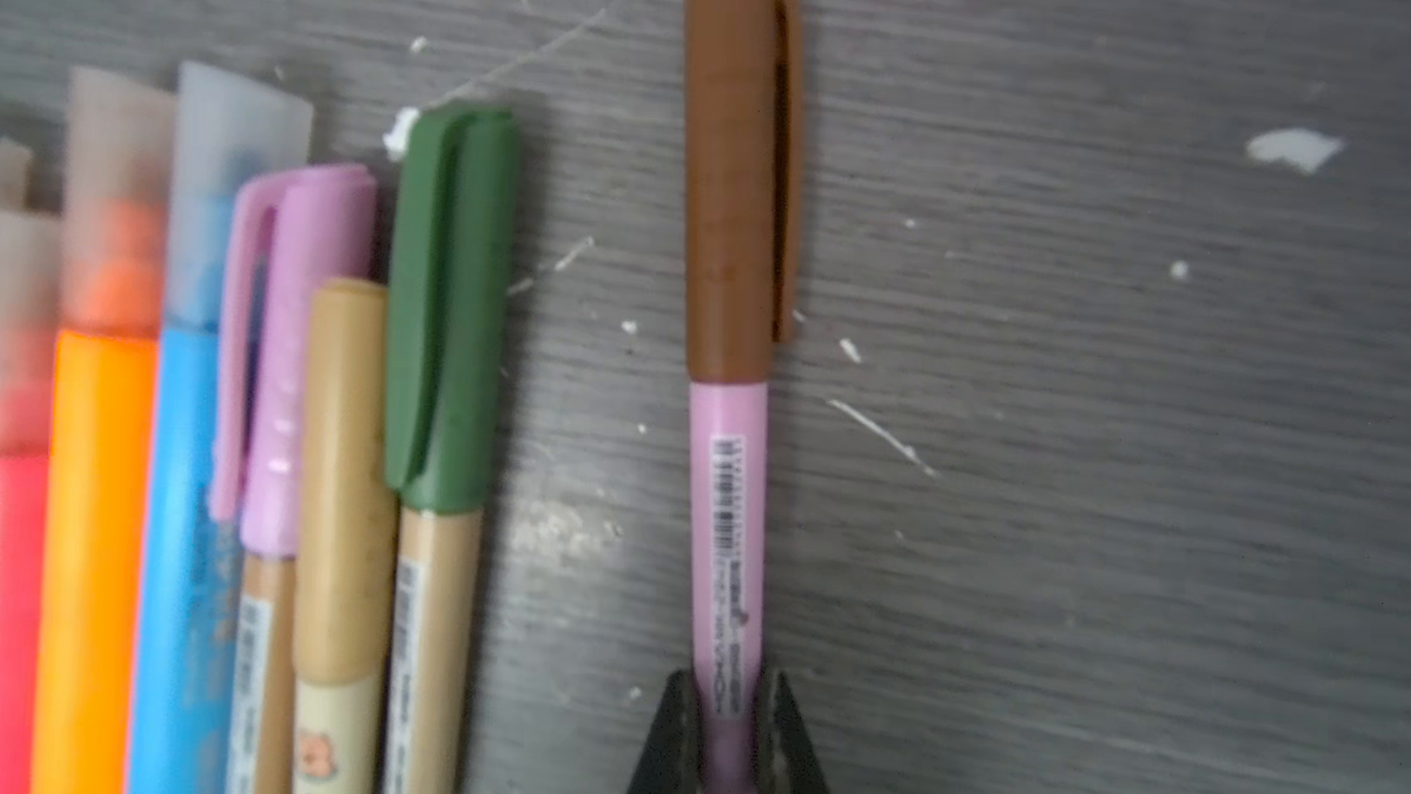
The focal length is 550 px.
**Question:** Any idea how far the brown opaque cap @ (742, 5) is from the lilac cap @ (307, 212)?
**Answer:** 6.8 centimeters

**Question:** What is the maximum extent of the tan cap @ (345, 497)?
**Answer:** 6.0 centimeters

